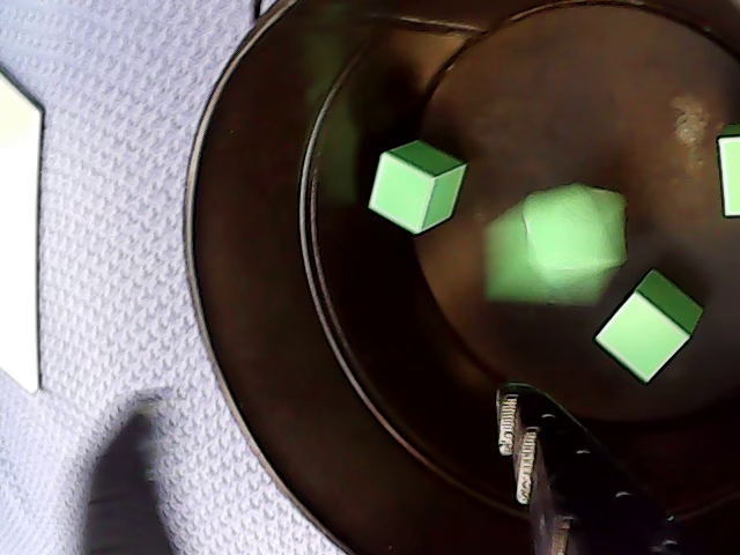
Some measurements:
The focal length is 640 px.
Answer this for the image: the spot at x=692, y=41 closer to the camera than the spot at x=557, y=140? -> yep
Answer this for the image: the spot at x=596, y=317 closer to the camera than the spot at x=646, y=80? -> nope
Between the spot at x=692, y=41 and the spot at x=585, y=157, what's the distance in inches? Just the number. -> 2.2
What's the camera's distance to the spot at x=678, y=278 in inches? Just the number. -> 7.7
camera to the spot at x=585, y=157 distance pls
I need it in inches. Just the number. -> 7.8
